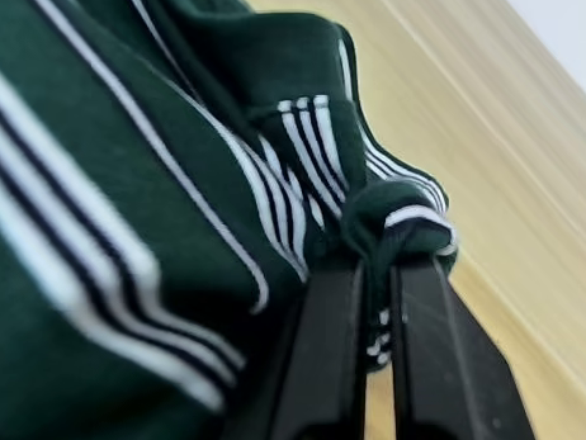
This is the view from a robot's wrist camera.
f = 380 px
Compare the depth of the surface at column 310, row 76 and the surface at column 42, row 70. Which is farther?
surface at column 310, row 76
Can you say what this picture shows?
A black two-fingered gripper is pinching a bunched-up piece of dark green fabric with white and dark stripes above a light wooden surface.
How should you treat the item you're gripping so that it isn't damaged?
Hold it firmly but avoid yanking it.
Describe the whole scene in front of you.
Dark green striped cloth, possibly a garment, fills much of the left and middle of the view, with part of it gathered between two black gripper fingers. Behind it is a pale wood-grained surface, and a plain whitish area shows in the top right corner.
